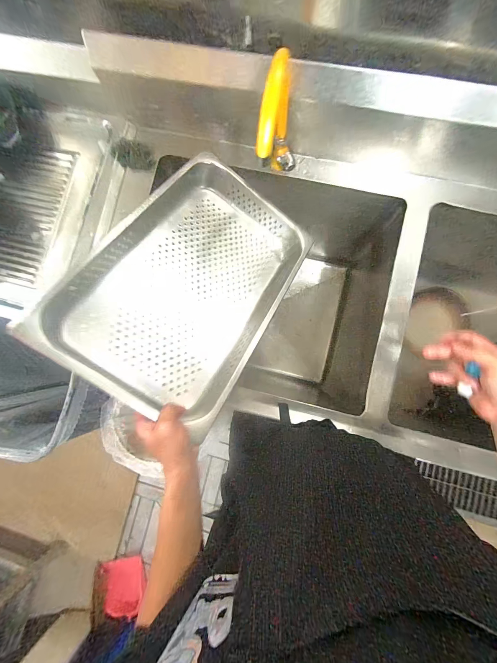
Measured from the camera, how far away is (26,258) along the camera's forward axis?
0.726 metres

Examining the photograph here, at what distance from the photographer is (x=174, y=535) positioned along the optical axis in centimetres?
37.5

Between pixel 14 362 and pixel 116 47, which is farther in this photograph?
pixel 14 362

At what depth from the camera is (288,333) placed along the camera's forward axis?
120.4 cm

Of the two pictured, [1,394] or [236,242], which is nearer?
[236,242]

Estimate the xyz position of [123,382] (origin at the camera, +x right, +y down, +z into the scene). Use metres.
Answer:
(-0.210, 0.085, 0.464)

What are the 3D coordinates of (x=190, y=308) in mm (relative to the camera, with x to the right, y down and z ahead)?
(-117, -47, 558)

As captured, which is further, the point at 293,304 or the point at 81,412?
the point at 293,304

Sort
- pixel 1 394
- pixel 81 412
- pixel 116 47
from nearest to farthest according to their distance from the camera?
pixel 116 47, pixel 81 412, pixel 1 394

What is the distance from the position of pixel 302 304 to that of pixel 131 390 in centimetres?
85.1

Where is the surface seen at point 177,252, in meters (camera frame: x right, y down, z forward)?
(-0.150, -0.166, 0.577)

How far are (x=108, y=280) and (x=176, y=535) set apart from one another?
0.419 metres

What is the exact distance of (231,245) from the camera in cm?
64.4

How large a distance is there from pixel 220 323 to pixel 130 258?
21.2cm

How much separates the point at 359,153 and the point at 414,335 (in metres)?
0.713

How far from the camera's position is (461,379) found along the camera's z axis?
0.435 metres

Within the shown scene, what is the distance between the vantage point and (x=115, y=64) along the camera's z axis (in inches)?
22.10

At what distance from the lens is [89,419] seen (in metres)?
0.884

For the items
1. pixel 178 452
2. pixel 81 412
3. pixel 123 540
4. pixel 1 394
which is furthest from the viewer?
pixel 123 540

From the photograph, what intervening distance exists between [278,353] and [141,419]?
2.751ft

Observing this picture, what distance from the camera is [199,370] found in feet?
1.757

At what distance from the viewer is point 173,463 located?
397 mm

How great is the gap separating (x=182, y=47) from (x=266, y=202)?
35.5 cm
